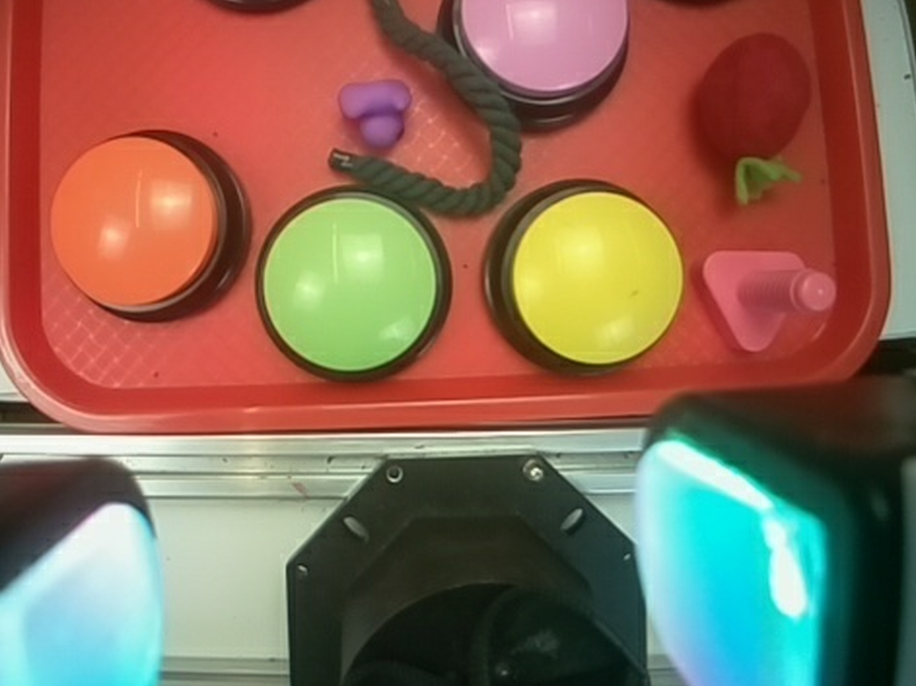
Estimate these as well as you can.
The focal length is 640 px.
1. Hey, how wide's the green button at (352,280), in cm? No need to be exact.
8 centimeters
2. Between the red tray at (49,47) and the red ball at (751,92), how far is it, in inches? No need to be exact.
13 inches
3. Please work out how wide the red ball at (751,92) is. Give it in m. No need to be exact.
0.05 meters
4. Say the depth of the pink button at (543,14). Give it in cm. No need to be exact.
27 centimeters
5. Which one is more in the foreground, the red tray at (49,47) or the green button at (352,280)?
The green button
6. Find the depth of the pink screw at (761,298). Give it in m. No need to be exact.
0.28 meters
